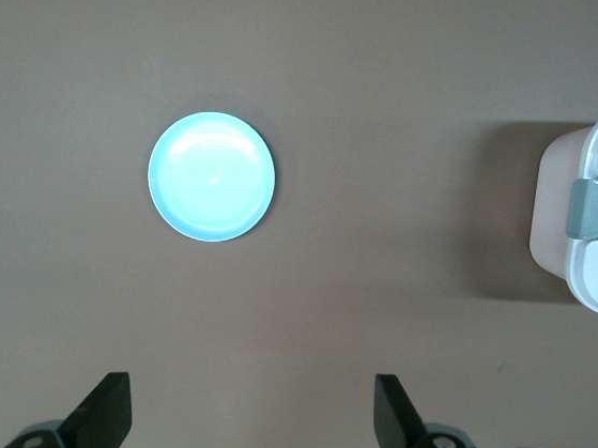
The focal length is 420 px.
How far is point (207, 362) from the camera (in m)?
0.66
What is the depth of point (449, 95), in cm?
57.6
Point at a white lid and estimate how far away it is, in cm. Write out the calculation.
Pixel: (592, 257)
Opposite edges: (591, 129), (591, 308)
Apparent size = 308 - 129 = 179 px
True size ≈ 19.6 cm
Depth = focal length × true size / apparent size = 420 × 19.6 / 179 = 46.0 cm
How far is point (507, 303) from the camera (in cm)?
61.6
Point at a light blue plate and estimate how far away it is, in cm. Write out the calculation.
Pixel: (212, 169)
Opposite edges: (211, 112), (211, 241)
Apparent size = 241 - 112 = 129 px
True size ≈ 18.5 cm
Depth = focal length × true size / apparent size = 420 × 18.5 / 129 = 60.2 cm
